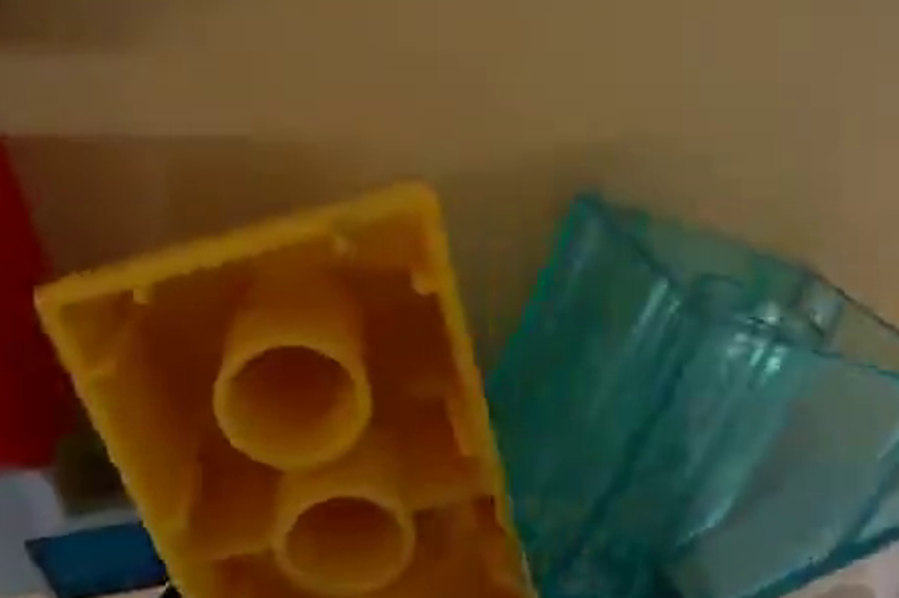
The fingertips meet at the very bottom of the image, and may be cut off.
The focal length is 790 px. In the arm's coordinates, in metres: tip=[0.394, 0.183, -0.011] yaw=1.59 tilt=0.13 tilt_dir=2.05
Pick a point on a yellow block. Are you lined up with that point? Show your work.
Yellow block: at (455, 576)
Where the gripper would land: (413, 594)
Offset right in the picture ≈ 0.002 m
Offset up in the picture ≈ 0.014 m
Picture right, in the arm's axes = (cos(yaw), sin(yaw)) = (cos(1.59), sin(1.59)) = (-0.019, 1.000)
Picture up, in the arm's axes = (-sin(yaw), cos(yaw)) = (-1.000, -0.019)
Move = offset right * picture right + offset up * picture up = 0.002 * (-0.019, 1.000) + 0.014 * (-1.000, -0.019) = (-0.014, 0.002) m
Goal = tip + move = (0.394, 0.183) + (-0.014, 0.002) = (0.380, 0.185) m
Length of the move = sqrt((-0.014)^2 + 0.002^2) = 0.014 m
Lined up (within 0.02 m)? 0.014 < 0.02, so yes
